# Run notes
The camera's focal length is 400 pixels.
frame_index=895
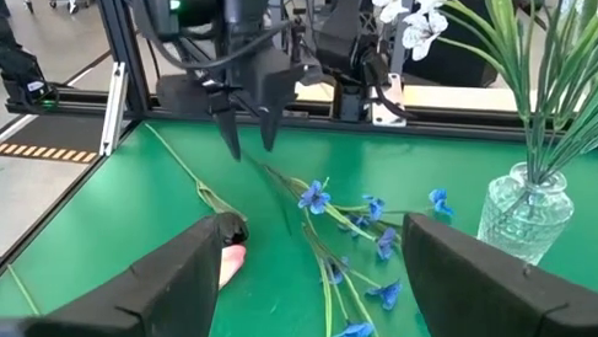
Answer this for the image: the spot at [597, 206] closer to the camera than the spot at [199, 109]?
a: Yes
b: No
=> b: No
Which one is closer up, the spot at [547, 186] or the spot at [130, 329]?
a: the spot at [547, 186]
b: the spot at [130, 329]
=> b: the spot at [130, 329]
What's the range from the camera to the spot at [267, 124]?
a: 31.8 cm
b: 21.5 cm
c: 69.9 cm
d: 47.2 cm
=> d: 47.2 cm
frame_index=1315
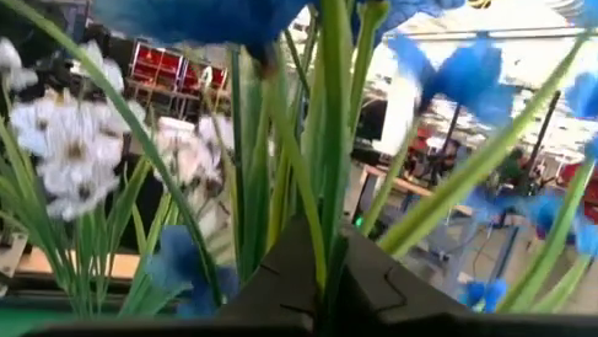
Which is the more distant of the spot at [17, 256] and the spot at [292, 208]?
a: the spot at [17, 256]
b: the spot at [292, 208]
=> a: the spot at [17, 256]
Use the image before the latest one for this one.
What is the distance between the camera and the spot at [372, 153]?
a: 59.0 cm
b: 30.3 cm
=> a: 59.0 cm
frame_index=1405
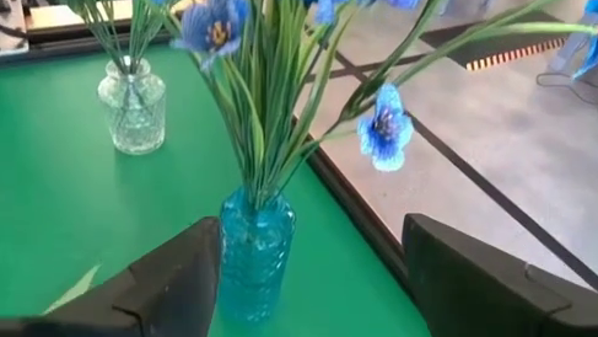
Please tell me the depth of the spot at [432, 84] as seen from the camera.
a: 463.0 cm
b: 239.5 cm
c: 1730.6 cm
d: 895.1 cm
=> b: 239.5 cm
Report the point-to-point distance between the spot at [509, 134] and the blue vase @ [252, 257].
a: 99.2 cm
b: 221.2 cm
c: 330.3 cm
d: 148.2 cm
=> b: 221.2 cm
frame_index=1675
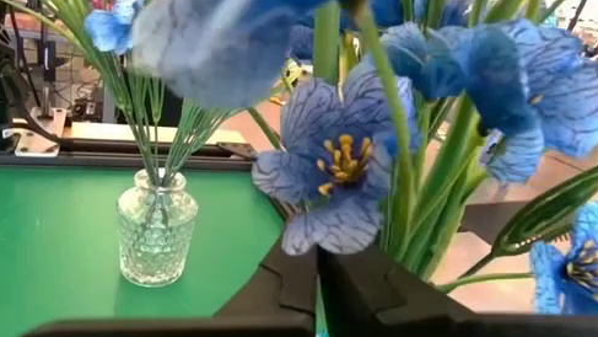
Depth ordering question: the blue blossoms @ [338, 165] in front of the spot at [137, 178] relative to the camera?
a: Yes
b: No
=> a: Yes
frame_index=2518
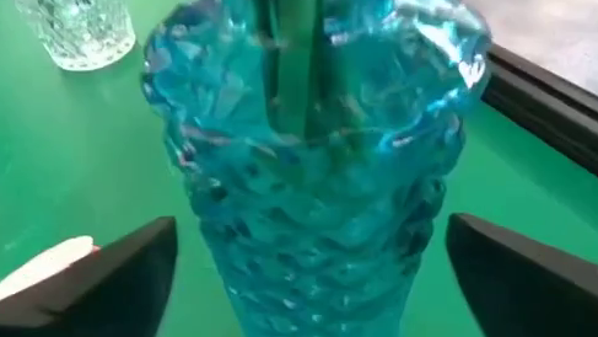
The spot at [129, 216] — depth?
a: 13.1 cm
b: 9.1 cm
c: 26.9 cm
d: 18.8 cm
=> d: 18.8 cm
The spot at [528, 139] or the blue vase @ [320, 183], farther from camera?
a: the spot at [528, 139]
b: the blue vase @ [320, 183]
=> a: the spot at [528, 139]
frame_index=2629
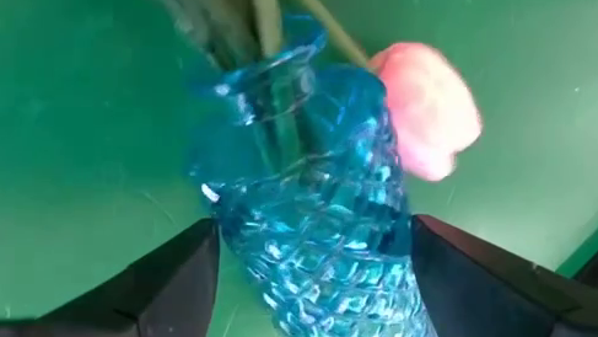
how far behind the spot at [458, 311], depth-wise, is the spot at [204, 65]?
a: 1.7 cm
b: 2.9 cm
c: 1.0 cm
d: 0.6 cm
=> b: 2.9 cm
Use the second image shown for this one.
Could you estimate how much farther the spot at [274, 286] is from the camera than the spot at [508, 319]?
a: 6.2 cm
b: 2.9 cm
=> b: 2.9 cm
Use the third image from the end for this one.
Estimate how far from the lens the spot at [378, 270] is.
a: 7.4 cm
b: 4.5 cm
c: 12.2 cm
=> a: 7.4 cm
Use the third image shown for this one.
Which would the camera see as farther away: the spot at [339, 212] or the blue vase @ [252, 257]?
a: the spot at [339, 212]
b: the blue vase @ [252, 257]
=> a: the spot at [339, 212]
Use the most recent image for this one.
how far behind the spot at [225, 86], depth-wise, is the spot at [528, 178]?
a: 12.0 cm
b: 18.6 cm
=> a: 12.0 cm
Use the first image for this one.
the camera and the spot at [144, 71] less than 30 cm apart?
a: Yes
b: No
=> b: No
